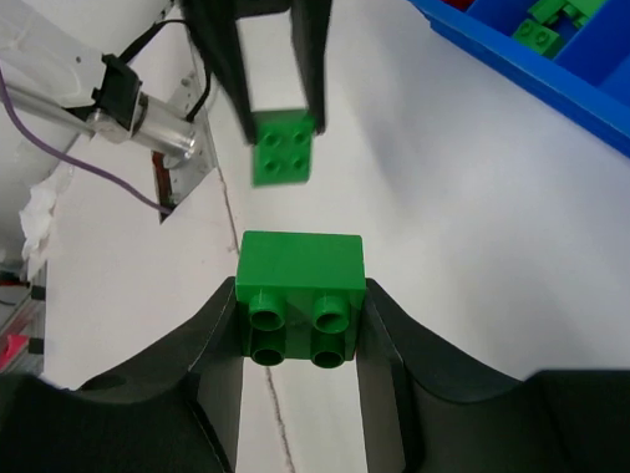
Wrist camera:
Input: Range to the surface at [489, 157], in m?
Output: 0.364 meters
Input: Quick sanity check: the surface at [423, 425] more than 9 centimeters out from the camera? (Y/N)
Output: N
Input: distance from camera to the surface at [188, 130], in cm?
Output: 66.0 centimeters
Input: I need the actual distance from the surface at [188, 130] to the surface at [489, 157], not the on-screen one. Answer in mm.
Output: 432 millimeters
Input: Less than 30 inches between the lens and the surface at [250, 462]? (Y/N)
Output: Y
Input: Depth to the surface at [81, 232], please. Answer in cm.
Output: 87.1 centimeters
